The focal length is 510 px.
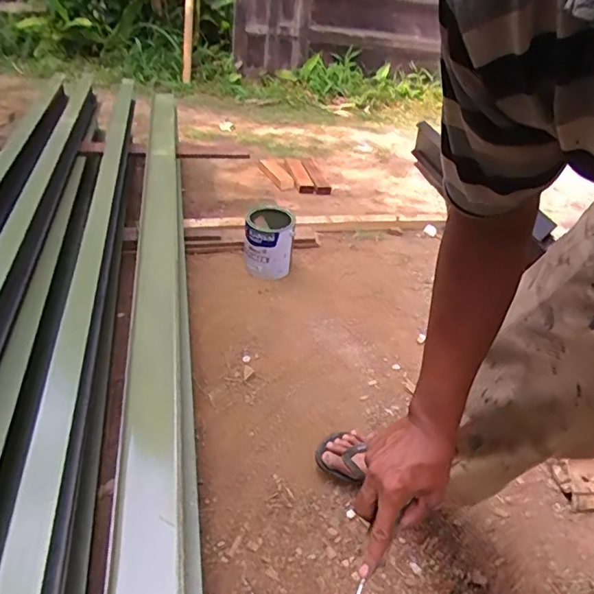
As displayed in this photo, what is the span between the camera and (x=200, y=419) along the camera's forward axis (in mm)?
1189

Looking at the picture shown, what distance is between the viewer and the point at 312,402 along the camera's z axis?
1.291 metres

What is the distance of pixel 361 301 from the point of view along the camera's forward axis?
1695 mm

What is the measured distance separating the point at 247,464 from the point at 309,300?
0.676 metres

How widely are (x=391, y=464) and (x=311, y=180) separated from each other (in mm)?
2085

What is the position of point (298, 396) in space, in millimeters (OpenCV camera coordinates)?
(4, 255, 1309)

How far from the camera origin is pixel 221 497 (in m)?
1.057

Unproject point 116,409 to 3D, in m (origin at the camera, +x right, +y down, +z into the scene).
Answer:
(-0.439, 0.274, 1.233)

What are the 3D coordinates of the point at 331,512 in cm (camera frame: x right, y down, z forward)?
(7.1, 44.3, 104.7)

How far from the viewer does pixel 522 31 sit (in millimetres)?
256

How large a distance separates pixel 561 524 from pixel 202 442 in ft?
2.616

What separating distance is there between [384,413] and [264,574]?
19.54 inches

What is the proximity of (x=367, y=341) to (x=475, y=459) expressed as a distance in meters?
0.773

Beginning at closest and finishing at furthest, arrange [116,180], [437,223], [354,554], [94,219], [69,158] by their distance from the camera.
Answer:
1. [354,554]
2. [94,219]
3. [116,180]
4. [69,158]
5. [437,223]

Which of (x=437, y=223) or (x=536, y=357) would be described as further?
(x=437, y=223)

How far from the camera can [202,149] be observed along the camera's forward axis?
2251mm

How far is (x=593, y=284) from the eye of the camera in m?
0.536

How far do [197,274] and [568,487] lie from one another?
4.006 feet

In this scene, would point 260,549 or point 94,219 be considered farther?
point 94,219

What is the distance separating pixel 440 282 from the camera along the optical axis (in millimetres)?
530

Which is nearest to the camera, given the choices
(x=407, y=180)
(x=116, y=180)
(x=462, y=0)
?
(x=462, y=0)

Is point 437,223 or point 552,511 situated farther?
point 437,223

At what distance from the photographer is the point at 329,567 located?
3.130 ft
